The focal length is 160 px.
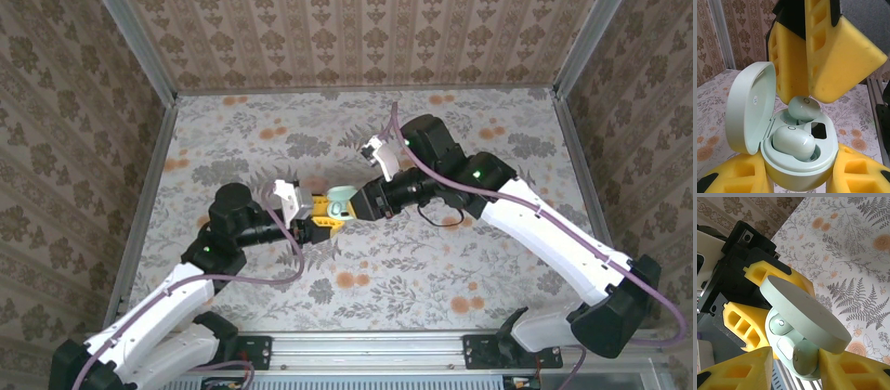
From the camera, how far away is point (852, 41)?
6.6 centimetres

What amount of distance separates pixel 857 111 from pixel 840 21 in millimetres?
511

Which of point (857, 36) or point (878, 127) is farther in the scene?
point (878, 127)

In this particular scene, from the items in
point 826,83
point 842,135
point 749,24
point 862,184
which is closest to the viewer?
point 862,184

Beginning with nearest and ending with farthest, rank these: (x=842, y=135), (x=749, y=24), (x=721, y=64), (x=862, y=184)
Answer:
(x=862, y=184), (x=842, y=135), (x=749, y=24), (x=721, y=64)

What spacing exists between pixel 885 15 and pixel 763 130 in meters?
0.090

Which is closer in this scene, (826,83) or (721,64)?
(826,83)

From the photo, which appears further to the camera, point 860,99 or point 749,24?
point 749,24

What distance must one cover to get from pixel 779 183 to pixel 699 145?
0.436 meters

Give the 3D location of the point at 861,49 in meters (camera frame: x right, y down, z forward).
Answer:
(0.030, -0.021, 0.068)

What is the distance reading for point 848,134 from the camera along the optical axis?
1.451ft

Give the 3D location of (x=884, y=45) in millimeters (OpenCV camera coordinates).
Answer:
(45, -25, 76)

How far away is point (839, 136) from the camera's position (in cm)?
43.4

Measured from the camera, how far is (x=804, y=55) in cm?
12.3

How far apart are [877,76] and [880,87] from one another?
75mm

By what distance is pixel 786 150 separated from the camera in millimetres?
70

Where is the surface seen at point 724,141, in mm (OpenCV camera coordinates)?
(-186, 123, 427)

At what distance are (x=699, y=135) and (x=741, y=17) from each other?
570 millimetres

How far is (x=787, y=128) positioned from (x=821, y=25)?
52 mm

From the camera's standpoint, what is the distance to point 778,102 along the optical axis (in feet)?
1.902

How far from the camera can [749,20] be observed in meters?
0.738

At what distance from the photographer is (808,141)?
0.071 metres

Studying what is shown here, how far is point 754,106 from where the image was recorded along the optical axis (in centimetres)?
8.9
